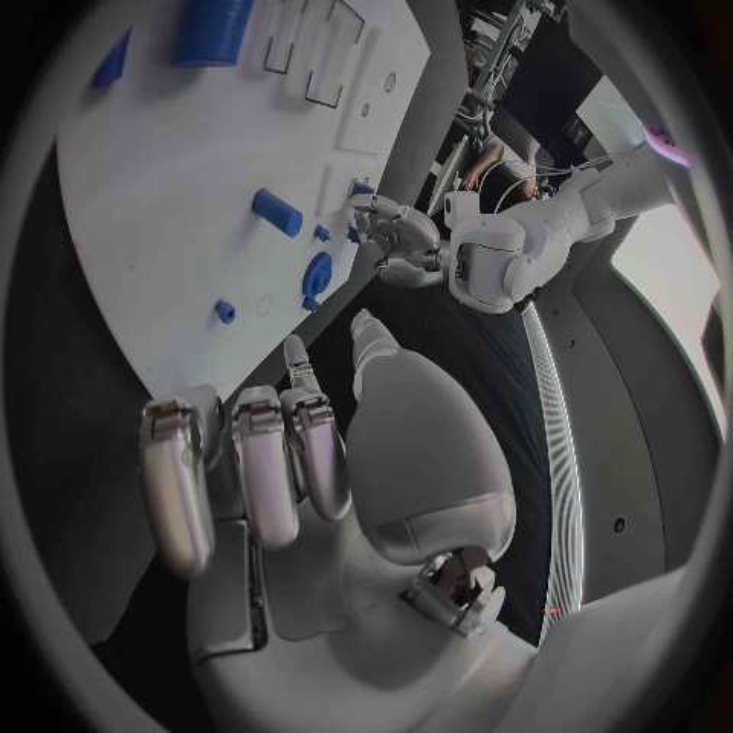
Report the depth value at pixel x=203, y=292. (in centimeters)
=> Roughly 12.0 cm.
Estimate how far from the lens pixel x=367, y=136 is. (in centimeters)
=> Somewhere near 18.7 cm.
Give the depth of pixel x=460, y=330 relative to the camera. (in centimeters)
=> Depth: 142.8 cm.
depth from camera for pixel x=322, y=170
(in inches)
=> Depth: 6.8 in.
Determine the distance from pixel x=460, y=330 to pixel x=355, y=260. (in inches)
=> That's roughly 49.2 in.
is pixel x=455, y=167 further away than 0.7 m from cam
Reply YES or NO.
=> YES.
